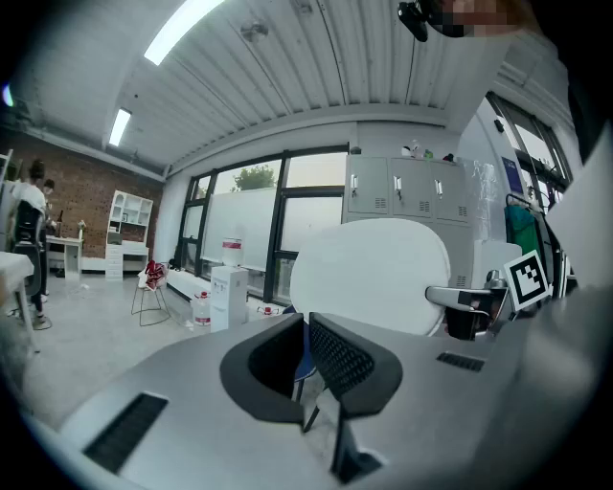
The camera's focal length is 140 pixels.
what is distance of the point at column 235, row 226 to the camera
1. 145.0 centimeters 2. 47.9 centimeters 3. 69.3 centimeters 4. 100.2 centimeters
1.

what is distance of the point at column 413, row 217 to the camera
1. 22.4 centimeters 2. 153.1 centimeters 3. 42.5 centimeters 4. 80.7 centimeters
4.

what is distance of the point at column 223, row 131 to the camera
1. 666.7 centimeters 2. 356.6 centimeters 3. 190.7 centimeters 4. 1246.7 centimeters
3.

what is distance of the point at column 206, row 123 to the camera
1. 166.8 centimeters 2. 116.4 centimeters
1.

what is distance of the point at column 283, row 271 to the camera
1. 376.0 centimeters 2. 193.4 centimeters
2.

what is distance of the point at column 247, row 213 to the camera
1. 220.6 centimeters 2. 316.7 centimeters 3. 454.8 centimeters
1.

